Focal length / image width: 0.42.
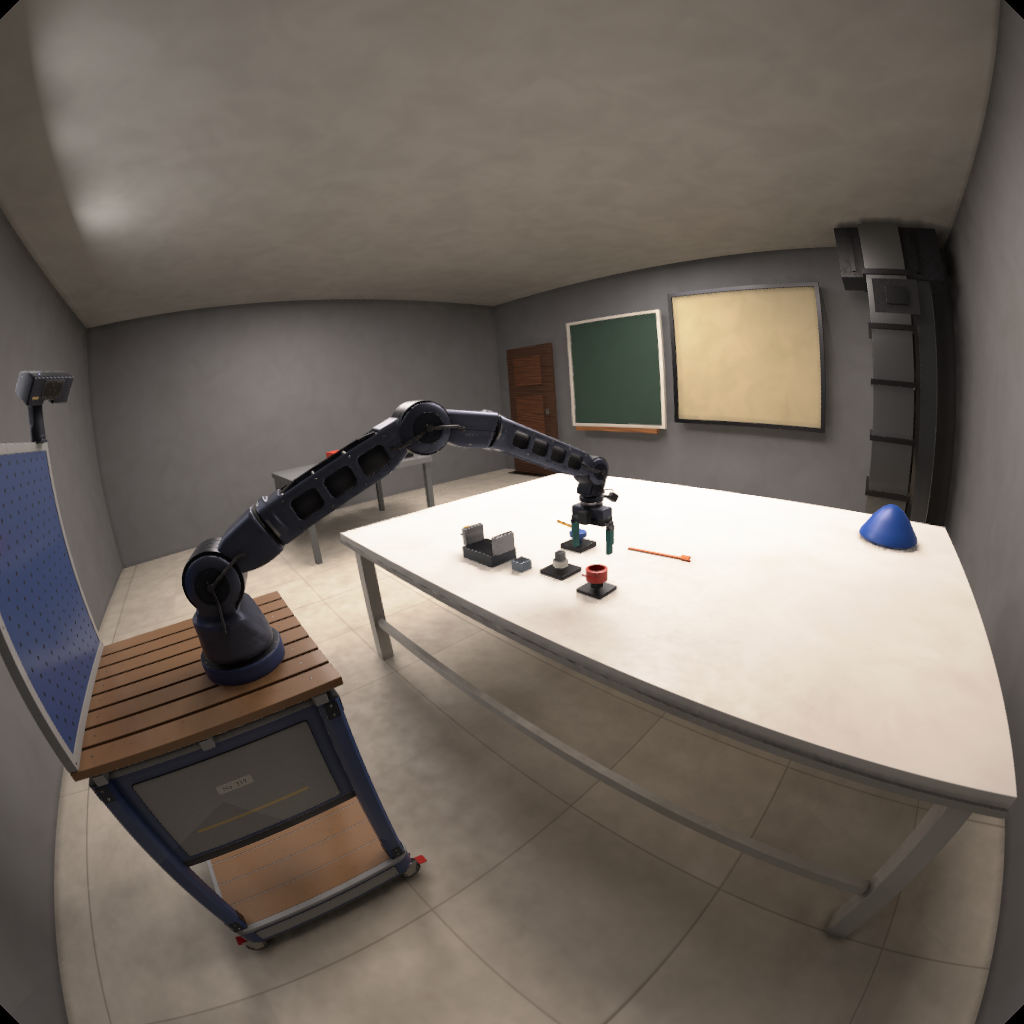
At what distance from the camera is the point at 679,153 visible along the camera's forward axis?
1.983m

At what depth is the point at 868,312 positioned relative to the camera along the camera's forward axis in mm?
3029

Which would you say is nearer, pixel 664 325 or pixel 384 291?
pixel 664 325

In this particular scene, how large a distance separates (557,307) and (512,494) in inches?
185.35

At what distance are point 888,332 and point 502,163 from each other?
3.416 metres

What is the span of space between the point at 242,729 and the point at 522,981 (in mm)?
958

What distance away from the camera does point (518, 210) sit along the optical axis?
3.060m

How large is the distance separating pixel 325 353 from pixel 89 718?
5.680 m

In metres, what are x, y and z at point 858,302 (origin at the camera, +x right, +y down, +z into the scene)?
(3.646, -2.204, 3.077)

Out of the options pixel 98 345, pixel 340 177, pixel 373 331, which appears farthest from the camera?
pixel 373 331

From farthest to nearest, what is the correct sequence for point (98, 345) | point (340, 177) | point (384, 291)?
1. point (384, 291)
2. point (98, 345)
3. point (340, 177)

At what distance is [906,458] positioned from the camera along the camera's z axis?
2603 mm

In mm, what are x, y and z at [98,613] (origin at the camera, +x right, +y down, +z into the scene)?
(-3619, 888, 2425)

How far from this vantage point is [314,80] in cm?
108.4

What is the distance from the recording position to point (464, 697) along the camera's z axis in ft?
6.172

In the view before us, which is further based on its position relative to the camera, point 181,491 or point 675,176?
point 181,491

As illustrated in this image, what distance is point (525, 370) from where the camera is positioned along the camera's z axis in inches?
262.10

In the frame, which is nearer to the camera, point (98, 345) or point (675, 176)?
point (675, 176)

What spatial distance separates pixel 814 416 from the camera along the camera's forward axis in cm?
372.6

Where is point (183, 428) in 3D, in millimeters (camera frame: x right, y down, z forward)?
(-4035, -1026, 4114)

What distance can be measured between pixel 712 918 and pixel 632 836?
0.406 m

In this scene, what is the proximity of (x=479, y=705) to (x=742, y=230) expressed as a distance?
4.629 m

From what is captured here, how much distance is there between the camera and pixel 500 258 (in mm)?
4396
